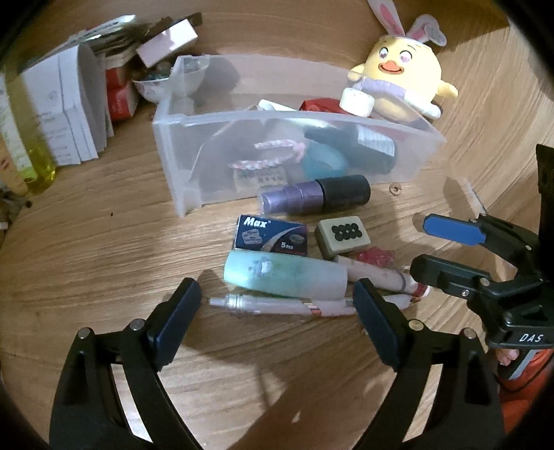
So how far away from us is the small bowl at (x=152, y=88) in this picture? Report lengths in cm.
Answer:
18.0 centimeters
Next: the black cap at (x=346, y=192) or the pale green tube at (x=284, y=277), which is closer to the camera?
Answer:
the pale green tube
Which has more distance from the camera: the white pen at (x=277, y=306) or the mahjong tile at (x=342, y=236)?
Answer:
the mahjong tile
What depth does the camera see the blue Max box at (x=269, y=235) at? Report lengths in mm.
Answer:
140 millimeters
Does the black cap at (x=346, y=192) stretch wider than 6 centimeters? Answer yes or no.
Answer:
no
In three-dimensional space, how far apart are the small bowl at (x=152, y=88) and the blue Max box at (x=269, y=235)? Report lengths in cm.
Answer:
22.2 centimeters
